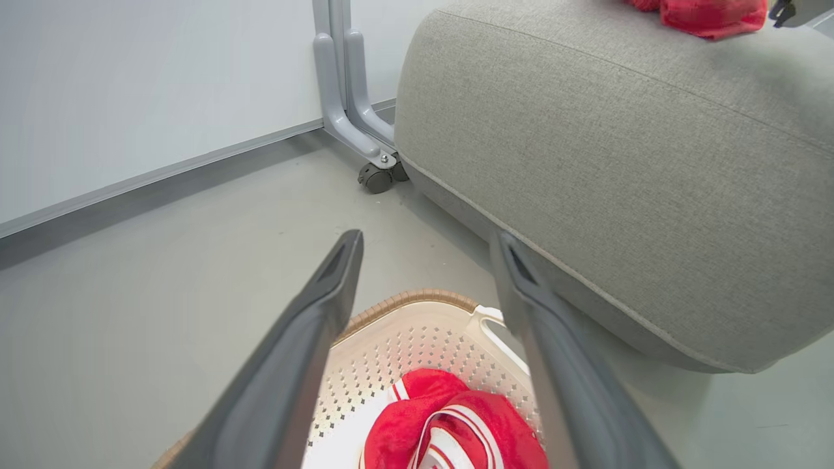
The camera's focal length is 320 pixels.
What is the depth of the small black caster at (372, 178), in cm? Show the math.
Real size ~ 6.6 cm
Opposite edges: (359, 173), (391, 186)
Size in the image = sqrt((391 - 359)**2 + (186 - 173)**2) = 35 px
Distance = focal length * real size / size in the image = 320 * 6.6 / 35 = 60.3 cm
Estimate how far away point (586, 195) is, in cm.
32.2
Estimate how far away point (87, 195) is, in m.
0.448
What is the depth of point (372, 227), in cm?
55.8
